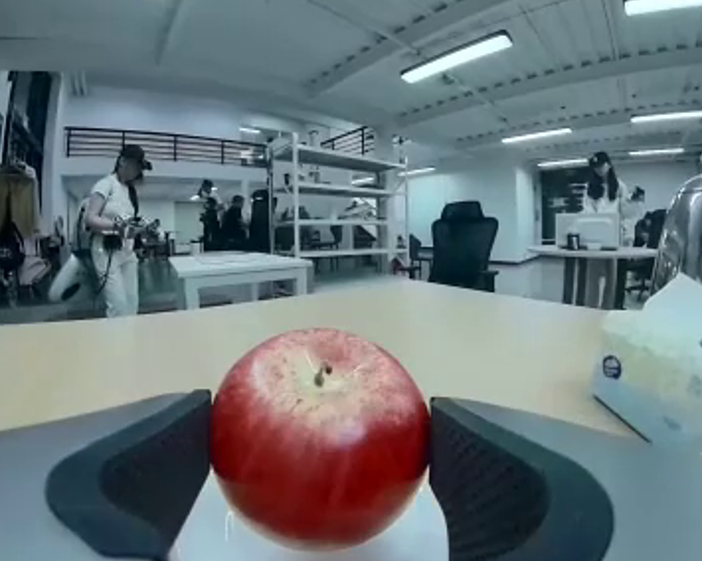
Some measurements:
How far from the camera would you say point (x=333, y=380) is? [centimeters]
8.5
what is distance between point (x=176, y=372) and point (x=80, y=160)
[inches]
328.6
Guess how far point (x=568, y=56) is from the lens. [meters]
2.360
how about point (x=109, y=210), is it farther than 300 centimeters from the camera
No
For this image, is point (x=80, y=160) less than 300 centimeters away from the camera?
No
